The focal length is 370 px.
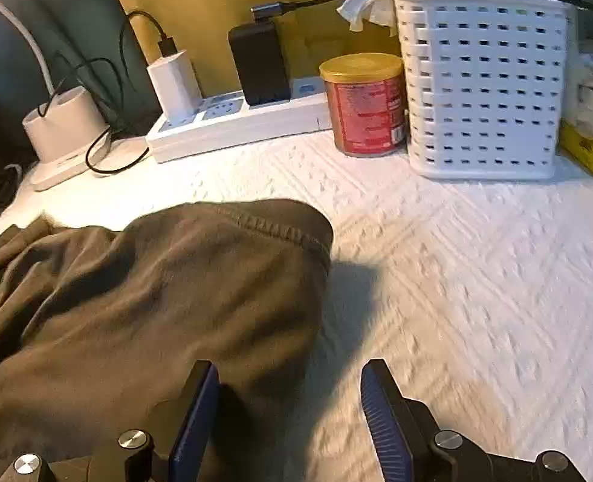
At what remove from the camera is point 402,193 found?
210 mm

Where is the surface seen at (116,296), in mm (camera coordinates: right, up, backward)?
(-84, -25, -159)

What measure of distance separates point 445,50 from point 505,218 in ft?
0.304

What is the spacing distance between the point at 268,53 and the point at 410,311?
0.214m

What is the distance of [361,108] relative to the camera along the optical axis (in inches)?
8.78

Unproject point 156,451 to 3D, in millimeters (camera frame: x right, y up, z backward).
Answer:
(-31, -47, -70)

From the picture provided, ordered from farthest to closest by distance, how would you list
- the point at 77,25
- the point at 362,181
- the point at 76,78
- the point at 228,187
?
the point at 76,78, the point at 77,25, the point at 228,187, the point at 362,181

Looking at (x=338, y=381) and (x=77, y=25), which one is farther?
(x=77, y=25)

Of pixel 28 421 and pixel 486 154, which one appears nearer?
pixel 28 421

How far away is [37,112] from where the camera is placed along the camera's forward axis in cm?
33.7

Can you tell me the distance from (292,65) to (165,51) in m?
0.115

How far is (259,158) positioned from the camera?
0.894 ft

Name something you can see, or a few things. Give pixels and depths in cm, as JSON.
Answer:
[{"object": "white slotted basket", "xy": [483, 82], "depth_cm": 16.3}, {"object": "white power strip", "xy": [233, 125], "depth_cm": 28.5}, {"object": "dark brown garment", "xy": [111, 311], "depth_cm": 14.9}]

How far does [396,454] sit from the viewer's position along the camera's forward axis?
0.074 metres

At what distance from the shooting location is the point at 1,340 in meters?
0.146

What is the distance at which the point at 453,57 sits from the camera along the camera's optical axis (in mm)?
160

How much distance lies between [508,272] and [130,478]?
16.5 cm

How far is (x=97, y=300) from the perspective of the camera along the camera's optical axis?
159mm
